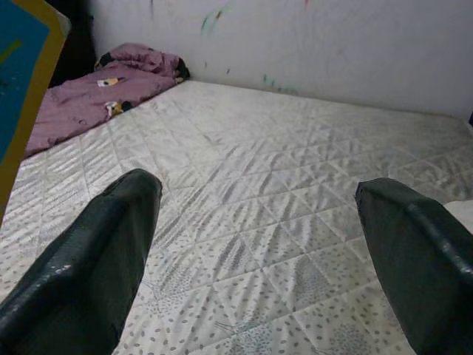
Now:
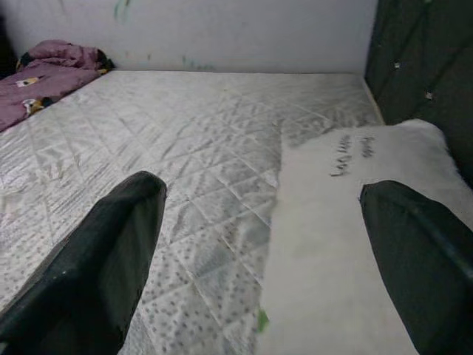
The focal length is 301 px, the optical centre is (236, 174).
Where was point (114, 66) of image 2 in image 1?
[190, 76]
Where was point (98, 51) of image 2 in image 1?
[179, 60]
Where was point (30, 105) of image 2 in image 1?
[112, 108]
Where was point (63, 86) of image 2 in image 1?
[143, 92]
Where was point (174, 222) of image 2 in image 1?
[291, 281]
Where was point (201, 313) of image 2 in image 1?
out of view
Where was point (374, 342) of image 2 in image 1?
out of view
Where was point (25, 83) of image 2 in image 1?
[105, 84]
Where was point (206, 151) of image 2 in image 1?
[309, 190]
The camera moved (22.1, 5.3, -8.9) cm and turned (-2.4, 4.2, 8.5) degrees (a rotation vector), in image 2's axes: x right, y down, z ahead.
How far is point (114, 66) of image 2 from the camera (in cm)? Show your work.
In image 1: (190, 76)
Lens distortion: small
Corrected for the turn = (190, 76) rotated by (2.4, -4.2, -8.5) degrees = (151, 70)
Disparity in x = 151 − 114 = 37 px
Pixels from centre = 151 − 236 = -85 px
Depth = (focal length × move right − pixels from centre × move ahead) / disparity = (301 × 22.1 − (-85) × (-8.9)) / 37 = (6652.1 − 756.5) / 37 = 5895.6 / 37 = 159.3 cm
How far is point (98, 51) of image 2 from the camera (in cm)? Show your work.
In image 1: (179, 60)
Lens distortion: small
Corrected for the turn = (179, 60) rotated by (2.4, -4.2, -8.5) degrees = (137, 55)
Disparity in x = 137 − 98 = 39 px
Pixels from centre = 137 − 236 = -99 px
Depth = (focal length × move right − pixels from centre × move ahead) / disparity = (301 × 22.1 − (-99) × (-8.9)) / 39 = (6652.1 − 881.1) / 39 = 5771 / 39 = 148.0 cm
